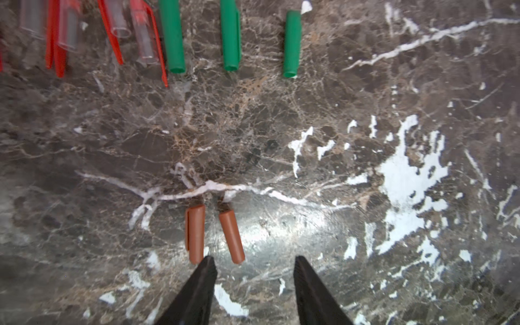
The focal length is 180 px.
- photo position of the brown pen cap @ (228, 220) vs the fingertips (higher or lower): higher
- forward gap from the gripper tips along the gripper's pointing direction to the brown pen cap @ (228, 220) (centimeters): 4.5
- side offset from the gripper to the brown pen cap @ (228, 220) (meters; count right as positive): -0.018
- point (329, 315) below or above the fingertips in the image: below
